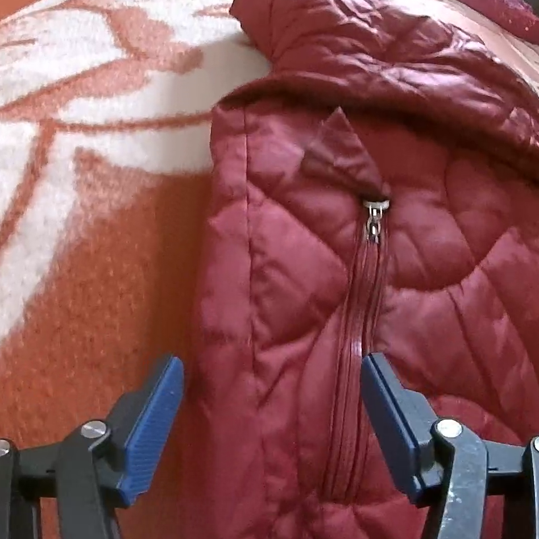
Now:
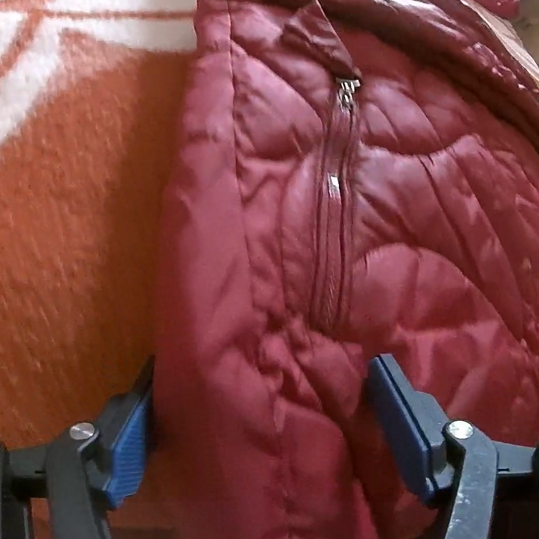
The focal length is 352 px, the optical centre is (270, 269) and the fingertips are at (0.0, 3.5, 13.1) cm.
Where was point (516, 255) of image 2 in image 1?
out of view
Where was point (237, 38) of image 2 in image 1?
[254, 177]
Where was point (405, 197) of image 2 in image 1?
[430, 345]
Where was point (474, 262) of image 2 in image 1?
[497, 395]
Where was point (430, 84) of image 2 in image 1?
[464, 179]
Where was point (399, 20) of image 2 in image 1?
[429, 108]
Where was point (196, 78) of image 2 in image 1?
[212, 247]
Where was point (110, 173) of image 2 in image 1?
[137, 339]
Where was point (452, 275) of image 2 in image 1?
[472, 415]
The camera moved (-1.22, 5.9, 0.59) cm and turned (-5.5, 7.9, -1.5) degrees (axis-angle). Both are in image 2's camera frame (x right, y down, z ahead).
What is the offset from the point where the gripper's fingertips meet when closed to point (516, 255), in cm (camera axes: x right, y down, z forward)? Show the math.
In image 1: out of view, so can't triangulate
Estimated depth ≈ 19.6 cm
Right of the camera ≈ 16.7 cm
Down from the camera ≈ -1.0 cm
From the fingertips = (right, down, depth) − fingertips = (16.7, -1.0, 19.6) − (0.0, 3.5, 13.1) = (16.7, -4.5, 6.5) cm
Would the fingertips close on that exact spot? no
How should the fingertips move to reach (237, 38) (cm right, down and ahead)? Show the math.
In image 1: (254, 177)
Lens distortion: too large to triangulate
Estimated depth ≈ 15.4 cm
Right of the camera ≈ -1.7 cm
Down from the camera ≈ -12.0 cm
From the fingertips = (right, down, depth) − fingertips = (-1.7, -12.0, 15.4) − (0.0, 3.5, 13.1) = (-1.7, -15.5, 2.3) cm
Would the fingertips close on that exact spot? no
